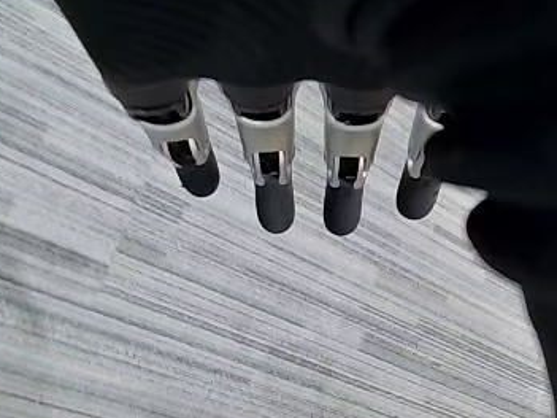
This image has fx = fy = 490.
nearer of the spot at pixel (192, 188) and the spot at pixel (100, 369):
spot at pixel (192, 188)
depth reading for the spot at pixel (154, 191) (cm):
61.1
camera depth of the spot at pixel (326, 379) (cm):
64.4
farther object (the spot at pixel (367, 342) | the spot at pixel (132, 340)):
spot at pixel (367, 342)
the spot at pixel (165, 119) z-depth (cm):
13.5
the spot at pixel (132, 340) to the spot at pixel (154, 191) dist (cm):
17.6
